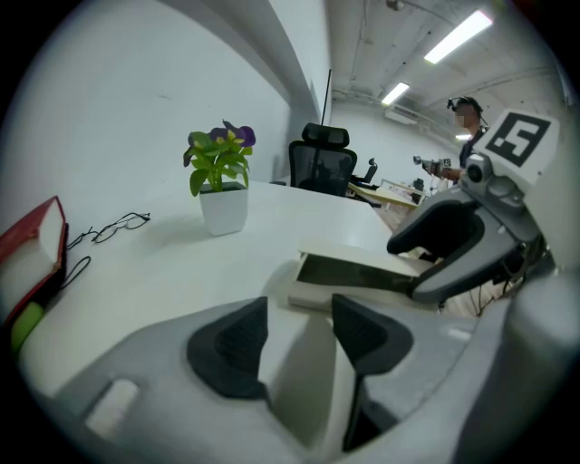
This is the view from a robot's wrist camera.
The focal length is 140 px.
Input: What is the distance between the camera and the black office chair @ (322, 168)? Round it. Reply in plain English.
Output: The black office chair @ (322, 168) appears at a camera distance of 0.92 meters.
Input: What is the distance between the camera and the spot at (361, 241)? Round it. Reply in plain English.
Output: The spot at (361, 241) appears at a camera distance of 0.23 meters.
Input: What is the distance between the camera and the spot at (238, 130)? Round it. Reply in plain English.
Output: The spot at (238, 130) appears at a camera distance of 0.14 meters.
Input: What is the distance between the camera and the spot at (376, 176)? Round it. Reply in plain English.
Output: The spot at (376, 176) appears at a camera distance of 3.42 meters.
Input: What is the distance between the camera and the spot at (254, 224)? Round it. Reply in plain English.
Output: The spot at (254, 224) appears at a camera distance of 0.23 meters.
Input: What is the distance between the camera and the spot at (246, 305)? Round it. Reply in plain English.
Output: The spot at (246, 305) appears at a camera distance of 0.08 meters.
